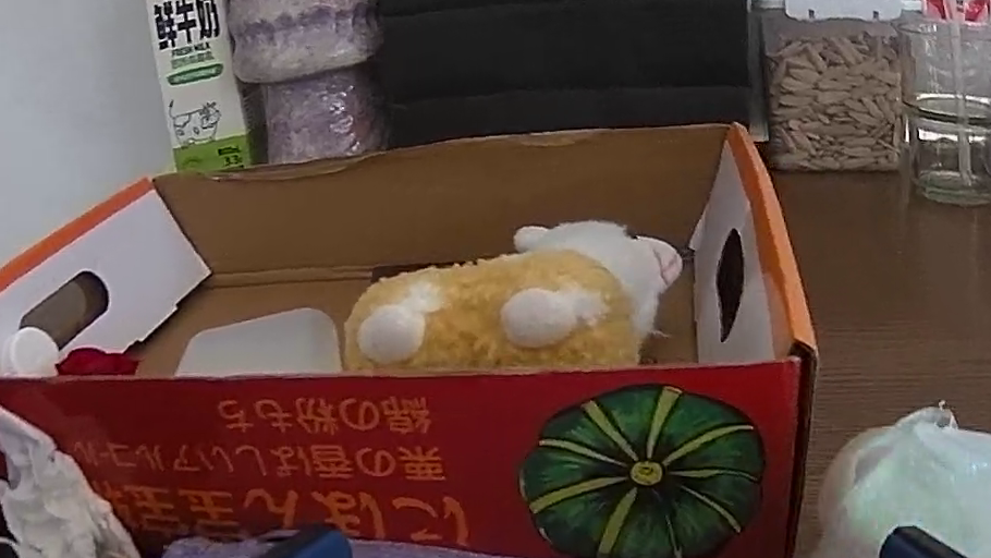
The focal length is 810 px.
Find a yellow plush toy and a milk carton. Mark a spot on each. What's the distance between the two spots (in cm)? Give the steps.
Yellow plush toy: pixel (576, 292), depth ~ 25.5 cm
Milk carton: pixel (208, 120), depth ~ 60.1 cm
Offset across the image ~ 37.1 cm
Depth offset = 60.1 - 25.5 = 34.6 cm
Total distance = sqrt(offset across the image**2 + depth offset**2) = sqrt(37.1**2 + 34.6**2) = 50.7 cm
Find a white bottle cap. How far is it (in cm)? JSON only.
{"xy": [32, 356], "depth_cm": 28.4}
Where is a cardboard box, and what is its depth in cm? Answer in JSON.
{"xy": [504, 464], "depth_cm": 19.5}
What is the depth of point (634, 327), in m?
0.275
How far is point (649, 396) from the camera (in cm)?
18.3
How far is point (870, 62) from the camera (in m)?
0.507
